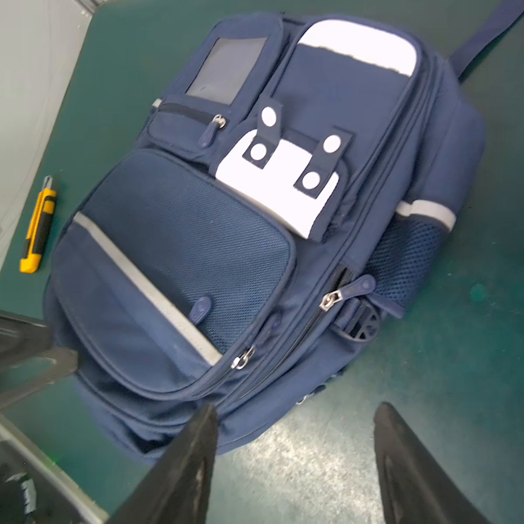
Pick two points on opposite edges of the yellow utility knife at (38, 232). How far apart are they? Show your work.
Real span ≈ 16.5 cm
Edges: (28, 273), (53, 179)
Span in the image = √((53 - 28)² + (273 - 179)²) = 97 px
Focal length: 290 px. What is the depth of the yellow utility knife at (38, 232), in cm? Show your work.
Distance = focal length · real span / span in the image = 290 · 16.5 / 97 = 49.3 cm
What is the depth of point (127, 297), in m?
0.236
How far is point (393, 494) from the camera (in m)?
0.069
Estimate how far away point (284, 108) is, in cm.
27.5
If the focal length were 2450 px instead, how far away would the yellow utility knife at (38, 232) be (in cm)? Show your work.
Distance = focal length · real span / span in the image = 2450 · 16.5 / 97 = 416.8 cm
